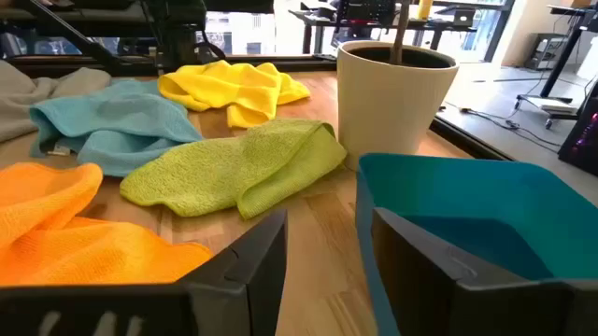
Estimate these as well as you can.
Right or left — which way should the gripper go to back away from the green towel at [246, 171]?
Answer: Right
In screen terms, is the orange towel at [63, 248] up or down from the green towel at [246, 171]?
Answer: Down
Are the fingers to the right of the orange towel at [63, 248]? True or false?
Answer: True
